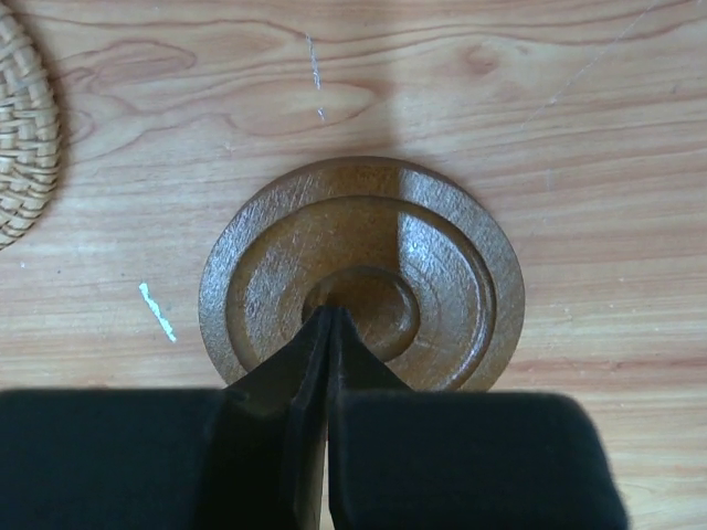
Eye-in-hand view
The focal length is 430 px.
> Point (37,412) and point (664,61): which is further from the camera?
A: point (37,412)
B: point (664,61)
B
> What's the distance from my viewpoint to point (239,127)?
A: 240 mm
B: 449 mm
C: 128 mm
C
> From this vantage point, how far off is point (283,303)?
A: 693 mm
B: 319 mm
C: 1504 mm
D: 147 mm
D
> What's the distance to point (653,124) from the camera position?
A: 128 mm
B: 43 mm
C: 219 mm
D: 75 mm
A
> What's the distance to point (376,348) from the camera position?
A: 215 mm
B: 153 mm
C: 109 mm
B
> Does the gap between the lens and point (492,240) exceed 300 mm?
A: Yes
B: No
B
